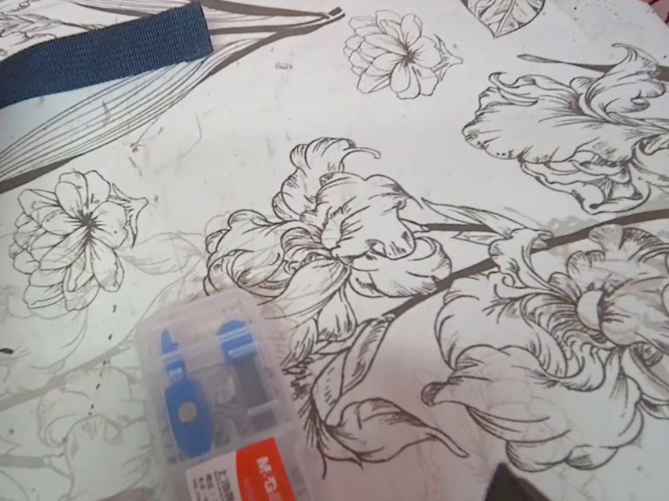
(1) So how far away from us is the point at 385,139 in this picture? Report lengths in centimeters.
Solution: I'd say 24.6 cm.
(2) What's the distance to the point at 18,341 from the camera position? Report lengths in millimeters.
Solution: 170 mm from the camera.
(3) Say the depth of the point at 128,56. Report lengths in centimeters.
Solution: It's roughly 24.7 cm from the lens.
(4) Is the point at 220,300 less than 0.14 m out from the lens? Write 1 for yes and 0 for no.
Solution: 0
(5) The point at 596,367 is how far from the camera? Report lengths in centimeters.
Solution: 19.9 cm from the camera.
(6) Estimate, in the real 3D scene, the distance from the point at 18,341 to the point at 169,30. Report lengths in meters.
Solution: Straight line: 0.161 m.
